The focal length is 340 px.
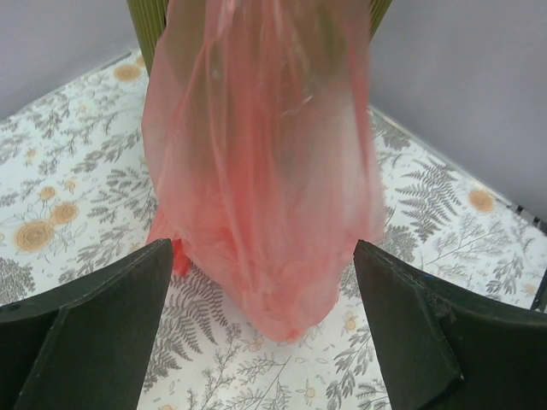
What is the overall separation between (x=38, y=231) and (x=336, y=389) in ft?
1.276

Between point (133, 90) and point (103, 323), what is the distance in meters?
0.508

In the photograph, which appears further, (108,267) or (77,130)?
(77,130)

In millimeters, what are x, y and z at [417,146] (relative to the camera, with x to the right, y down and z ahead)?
(251, -103, 555)

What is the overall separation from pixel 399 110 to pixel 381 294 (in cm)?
55.4

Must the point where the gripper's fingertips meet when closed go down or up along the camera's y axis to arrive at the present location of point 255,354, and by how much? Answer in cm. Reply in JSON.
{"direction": "down", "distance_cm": 14.4}

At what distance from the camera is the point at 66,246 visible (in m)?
0.392

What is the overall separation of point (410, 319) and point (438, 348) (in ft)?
0.049

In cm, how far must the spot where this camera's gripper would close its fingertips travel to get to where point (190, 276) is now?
27.1

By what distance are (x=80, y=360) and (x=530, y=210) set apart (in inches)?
27.03

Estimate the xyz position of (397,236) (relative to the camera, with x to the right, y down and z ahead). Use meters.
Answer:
(0.183, 0.039, 0.467)

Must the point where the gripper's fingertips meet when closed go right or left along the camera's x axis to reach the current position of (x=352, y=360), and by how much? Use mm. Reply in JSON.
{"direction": "right", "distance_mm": 99}

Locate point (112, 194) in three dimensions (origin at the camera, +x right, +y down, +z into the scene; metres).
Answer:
(-0.200, -0.018, 0.432)

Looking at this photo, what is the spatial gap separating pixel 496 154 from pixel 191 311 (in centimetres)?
52.8

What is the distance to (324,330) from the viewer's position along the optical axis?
39.2 cm

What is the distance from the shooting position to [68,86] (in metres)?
0.505

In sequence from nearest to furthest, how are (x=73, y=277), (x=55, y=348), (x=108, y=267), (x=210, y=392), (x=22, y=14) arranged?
1. (x=55, y=348)
2. (x=108, y=267)
3. (x=210, y=392)
4. (x=73, y=277)
5. (x=22, y=14)

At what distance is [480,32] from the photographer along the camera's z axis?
45.5cm

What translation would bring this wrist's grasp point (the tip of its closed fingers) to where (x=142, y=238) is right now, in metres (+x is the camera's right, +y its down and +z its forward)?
(-0.151, 0.020, 0.261)

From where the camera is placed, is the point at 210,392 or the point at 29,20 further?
the point at 29,20

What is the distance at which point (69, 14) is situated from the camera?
1.532 ft

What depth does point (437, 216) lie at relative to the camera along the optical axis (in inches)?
19.40

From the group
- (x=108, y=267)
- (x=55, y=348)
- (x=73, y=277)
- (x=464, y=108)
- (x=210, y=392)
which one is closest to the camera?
(x=55, y=348)

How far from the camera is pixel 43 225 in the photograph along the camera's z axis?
1.310 feet

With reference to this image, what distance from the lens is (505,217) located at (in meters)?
0.512

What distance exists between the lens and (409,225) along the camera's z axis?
18.81 inches

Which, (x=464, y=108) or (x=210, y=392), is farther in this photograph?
(x=464, y=108)
